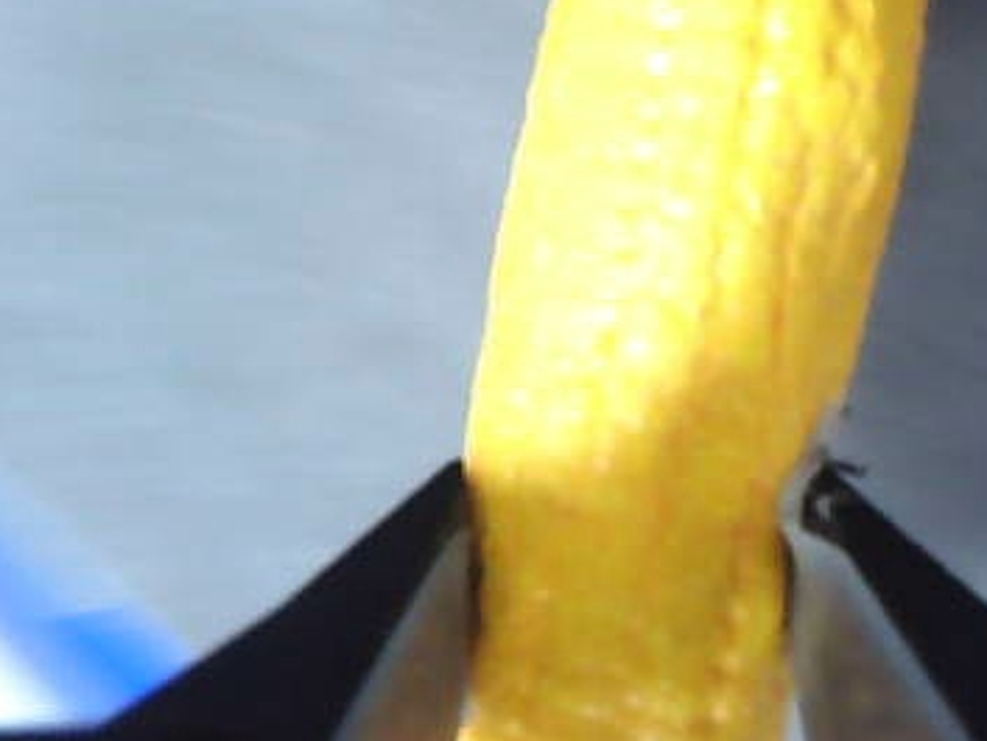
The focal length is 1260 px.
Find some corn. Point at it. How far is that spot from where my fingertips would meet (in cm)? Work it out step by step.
Where the fingertips would meet: at (636, 493), depth ~ 13.4 cm
Corn: at (700, 258), depth ~ 10.7 cm
Ahead = object depth - fingertip depth = 10.7 - 13.4 = -2.7 cm
Right of the fingertips ~ 0.6 cm
Down from the fingertips ~ -2.5 cm
Distance = sqrt(ahead**2 + right**2 + down**2) = sqrt((-2.7)**2 + 0.6**2 + (-2.5)**2) = 3.7 cm
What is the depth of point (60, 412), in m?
0.25
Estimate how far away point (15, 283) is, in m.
0.25
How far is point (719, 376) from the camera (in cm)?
10.8
